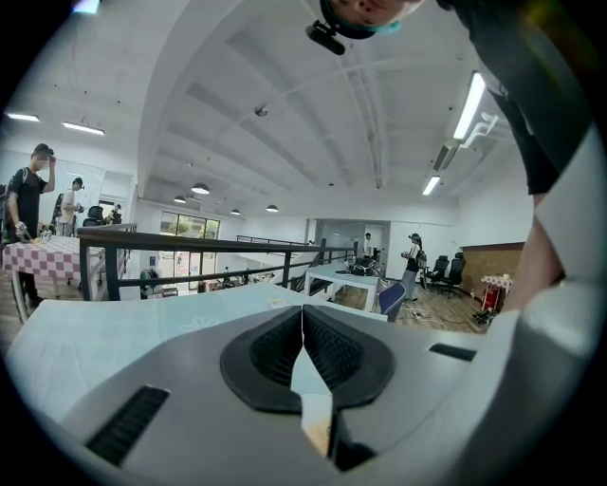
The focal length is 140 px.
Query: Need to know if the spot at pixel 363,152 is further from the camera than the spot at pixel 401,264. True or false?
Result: false
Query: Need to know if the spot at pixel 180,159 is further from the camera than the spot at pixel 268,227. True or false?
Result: false
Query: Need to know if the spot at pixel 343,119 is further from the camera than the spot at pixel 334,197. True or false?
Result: false
